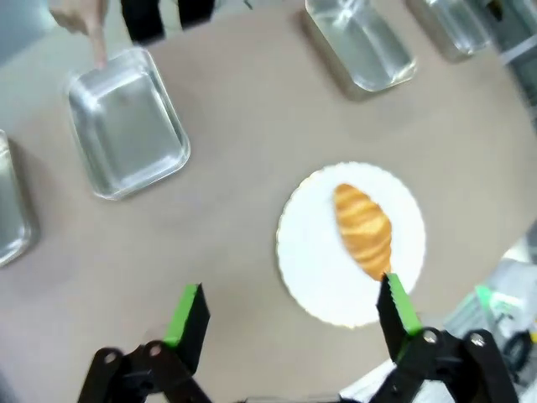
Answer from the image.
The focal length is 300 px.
To reach the container located at (127,126), which way would the bread located at (362,229) need to slide across the image, right or left?
left

quick one: in the image, would the container located at (127,126) go down or up to get to the bread located at (362,229)?
down

Estimate the width of the bread located at (362,229): is it above 2 inches? Yes or no?
yes

